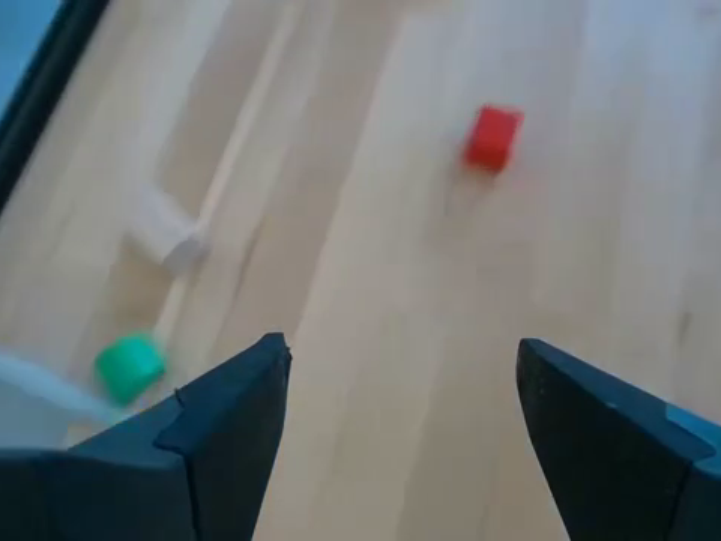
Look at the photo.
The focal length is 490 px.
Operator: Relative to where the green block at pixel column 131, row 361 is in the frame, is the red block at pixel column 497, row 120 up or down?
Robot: up
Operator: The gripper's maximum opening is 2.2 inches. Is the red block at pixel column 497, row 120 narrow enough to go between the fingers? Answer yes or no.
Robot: yes
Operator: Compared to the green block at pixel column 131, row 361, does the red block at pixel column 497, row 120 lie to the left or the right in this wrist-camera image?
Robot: right
